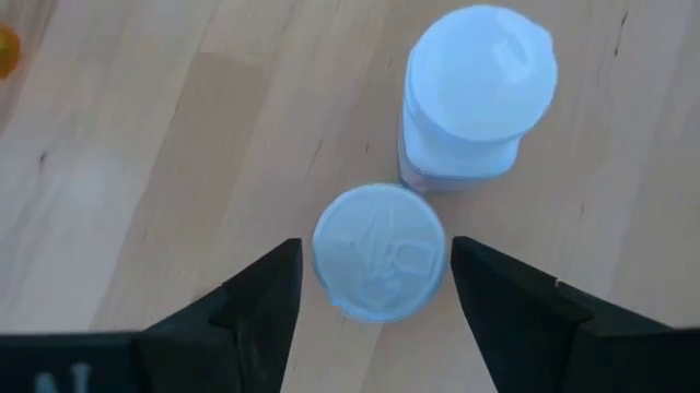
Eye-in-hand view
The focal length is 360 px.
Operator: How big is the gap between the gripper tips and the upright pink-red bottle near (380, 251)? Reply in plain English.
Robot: Straight-line range from the fingertips to the upright pink-red bottle near (380, 251): 0.6 inches.
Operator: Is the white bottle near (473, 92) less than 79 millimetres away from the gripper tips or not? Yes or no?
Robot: Yes.
